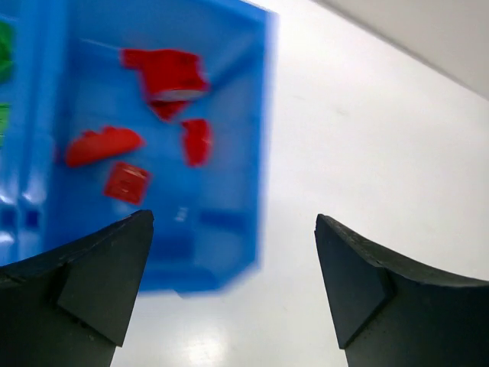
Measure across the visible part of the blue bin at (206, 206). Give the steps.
Physical size ≈ 14.6 cm
Opposite edges: (33, 137), (261, 149)
Size in the image = √((261 − 33)² + (149 − 137)²) = 228 px
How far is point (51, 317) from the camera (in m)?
0.073
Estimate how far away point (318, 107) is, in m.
0.409
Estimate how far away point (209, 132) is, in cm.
30.6
